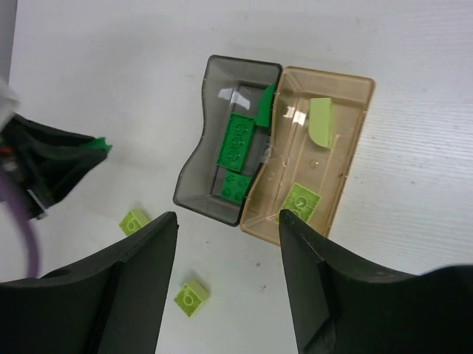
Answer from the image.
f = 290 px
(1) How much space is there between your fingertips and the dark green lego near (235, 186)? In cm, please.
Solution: About 18.1 centimetres
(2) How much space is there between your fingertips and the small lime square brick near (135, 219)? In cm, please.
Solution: About 27.4 centimetres
